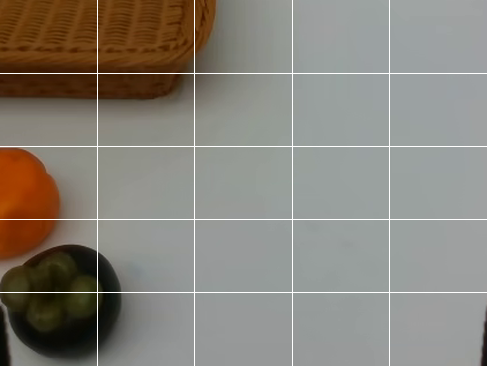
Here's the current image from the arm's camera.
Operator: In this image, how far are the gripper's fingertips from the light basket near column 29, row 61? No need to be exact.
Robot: I estimate 40 centimetres.
